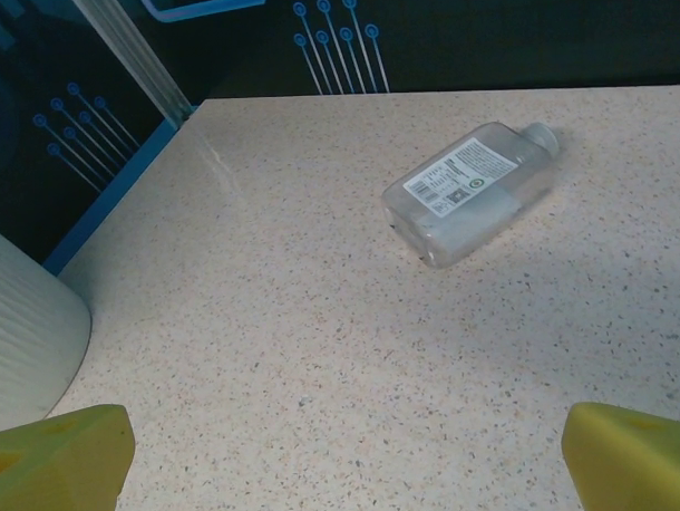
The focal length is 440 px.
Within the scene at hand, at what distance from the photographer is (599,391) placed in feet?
0.982

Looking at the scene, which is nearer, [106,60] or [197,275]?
[197,275]

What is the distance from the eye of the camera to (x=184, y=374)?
43.1 centimetres

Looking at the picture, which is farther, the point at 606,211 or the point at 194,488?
the point at 606,211

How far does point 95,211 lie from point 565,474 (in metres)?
0.717

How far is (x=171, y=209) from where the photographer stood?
61.4cm

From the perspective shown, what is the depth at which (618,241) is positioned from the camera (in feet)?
1.179

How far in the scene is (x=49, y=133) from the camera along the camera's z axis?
2.143 ft

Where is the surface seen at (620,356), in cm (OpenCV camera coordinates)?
(20.0, 7.2, 30.8)

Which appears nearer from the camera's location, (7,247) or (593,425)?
(593,425)

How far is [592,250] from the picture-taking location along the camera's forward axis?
0.362 metres

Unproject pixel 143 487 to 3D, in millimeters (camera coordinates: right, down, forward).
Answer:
(-172, 202, 373)

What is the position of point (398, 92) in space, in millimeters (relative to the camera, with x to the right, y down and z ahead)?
(79, -222, 596)

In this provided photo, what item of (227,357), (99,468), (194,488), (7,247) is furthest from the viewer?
(7,247)

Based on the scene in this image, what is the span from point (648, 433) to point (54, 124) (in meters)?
0.792

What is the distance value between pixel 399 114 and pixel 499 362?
0.352 meters

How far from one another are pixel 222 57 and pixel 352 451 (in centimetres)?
61.3

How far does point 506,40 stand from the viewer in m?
0.482

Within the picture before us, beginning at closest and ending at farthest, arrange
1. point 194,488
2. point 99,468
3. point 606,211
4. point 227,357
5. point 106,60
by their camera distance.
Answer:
point 99,468 → point 194,488 → point 606,211 → point 227,357 → point 106,60

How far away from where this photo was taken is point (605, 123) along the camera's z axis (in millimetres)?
439

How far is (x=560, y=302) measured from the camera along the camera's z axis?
346mm

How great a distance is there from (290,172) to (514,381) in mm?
373

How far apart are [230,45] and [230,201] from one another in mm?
260
